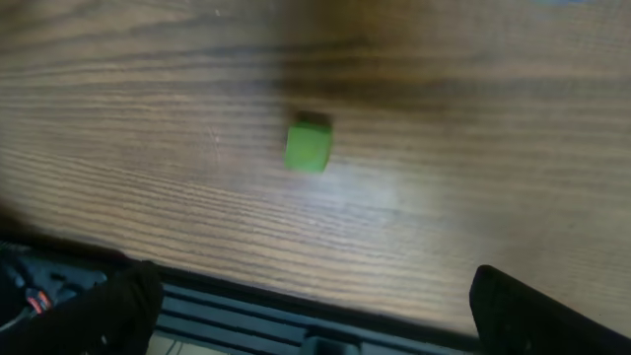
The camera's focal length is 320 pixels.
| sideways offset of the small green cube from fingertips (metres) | left: 0.006 |
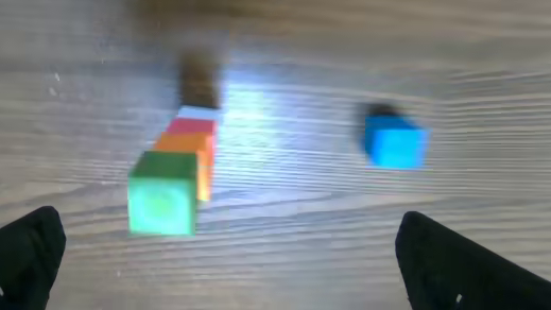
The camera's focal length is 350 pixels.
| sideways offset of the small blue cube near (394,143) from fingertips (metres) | right: 0.094 |
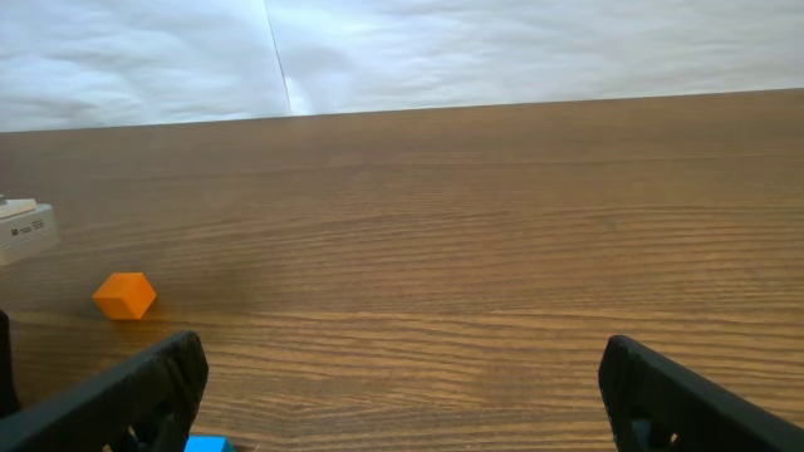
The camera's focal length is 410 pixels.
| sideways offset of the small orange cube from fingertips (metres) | left: 0.212 |
